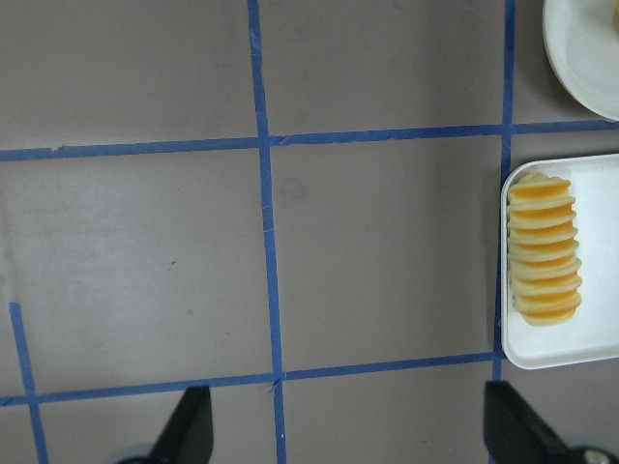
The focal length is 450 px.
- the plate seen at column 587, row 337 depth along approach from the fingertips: 32.5 centimeters
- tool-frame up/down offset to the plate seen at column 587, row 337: 9.5 centimeters down
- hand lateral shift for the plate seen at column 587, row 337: 29.0 centimeters to the right
